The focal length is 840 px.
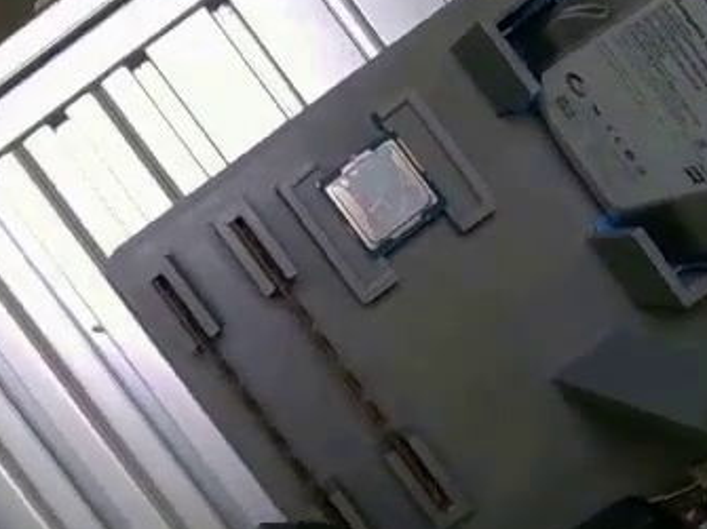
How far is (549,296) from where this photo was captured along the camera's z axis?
0.343 metres

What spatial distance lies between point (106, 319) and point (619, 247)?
0.198 meters

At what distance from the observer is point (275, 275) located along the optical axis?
0.305 meters

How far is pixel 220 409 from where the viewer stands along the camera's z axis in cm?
32.6

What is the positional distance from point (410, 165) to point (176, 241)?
9.4 centimetres

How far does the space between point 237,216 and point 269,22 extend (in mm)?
86

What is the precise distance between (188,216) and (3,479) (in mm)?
131

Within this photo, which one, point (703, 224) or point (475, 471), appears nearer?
point (703, 224)

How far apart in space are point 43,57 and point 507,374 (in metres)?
0.224

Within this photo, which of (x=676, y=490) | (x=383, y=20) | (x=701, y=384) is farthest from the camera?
(x=383, y=20)

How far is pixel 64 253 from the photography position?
1.059 feet

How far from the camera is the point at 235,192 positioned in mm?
325

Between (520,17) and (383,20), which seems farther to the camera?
(383,20)

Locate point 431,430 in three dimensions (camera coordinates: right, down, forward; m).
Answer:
(0.030, 0.066, 0.336)

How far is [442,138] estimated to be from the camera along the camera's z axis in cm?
32.7

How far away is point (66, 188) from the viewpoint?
32.3 cm

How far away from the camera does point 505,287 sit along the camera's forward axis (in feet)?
1.119

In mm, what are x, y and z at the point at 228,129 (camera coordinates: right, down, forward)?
(-50, -54, 332)

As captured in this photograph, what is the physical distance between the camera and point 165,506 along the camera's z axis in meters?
0.327

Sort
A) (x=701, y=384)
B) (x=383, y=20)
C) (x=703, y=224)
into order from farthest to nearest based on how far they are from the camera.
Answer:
(x=383, y=20) > (x=703, y=224) > (x=701, y=384)

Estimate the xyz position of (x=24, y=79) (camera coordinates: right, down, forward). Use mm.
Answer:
(-133, -76, 325)

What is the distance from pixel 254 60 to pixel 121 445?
0.165 meters
